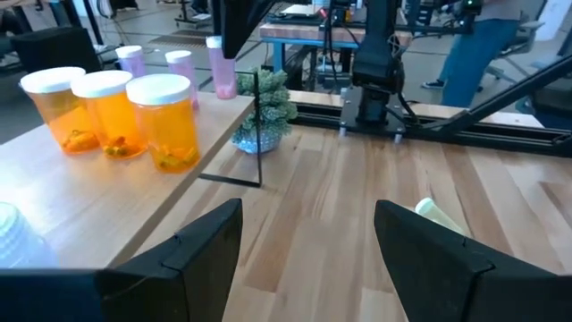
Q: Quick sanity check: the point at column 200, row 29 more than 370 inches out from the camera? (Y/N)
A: N.
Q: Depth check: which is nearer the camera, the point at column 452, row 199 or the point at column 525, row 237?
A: The point at column 525, row 237 sits closer.
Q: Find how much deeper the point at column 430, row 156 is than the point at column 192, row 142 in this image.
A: 11.1 inches behind.
